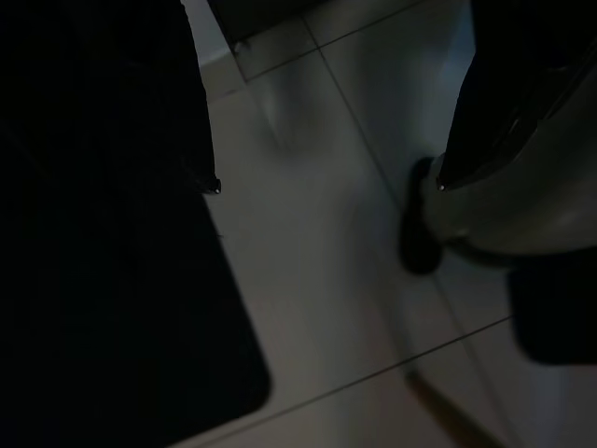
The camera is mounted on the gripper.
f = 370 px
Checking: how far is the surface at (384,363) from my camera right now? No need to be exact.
591 mm

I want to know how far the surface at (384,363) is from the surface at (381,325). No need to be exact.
60 mm

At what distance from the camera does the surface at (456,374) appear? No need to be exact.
576 mm

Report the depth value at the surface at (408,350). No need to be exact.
590 mm

